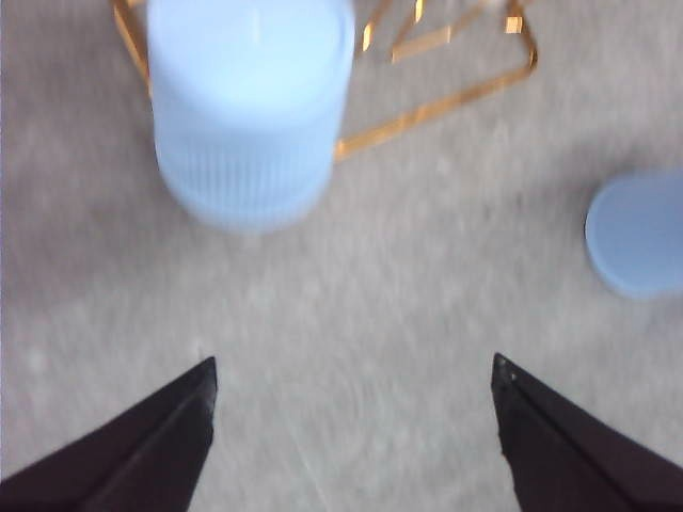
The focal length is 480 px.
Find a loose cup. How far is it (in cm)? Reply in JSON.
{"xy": [637, 236], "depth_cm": 29.4}
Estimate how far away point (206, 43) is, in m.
0.132
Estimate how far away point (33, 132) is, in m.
0.260
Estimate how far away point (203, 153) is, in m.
0.168
